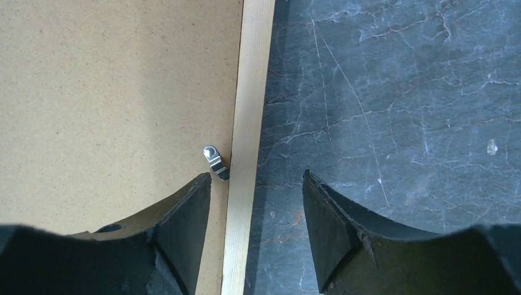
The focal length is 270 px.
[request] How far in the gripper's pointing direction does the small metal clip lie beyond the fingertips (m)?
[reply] 0.019
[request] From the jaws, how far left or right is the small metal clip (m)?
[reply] 0.028 left
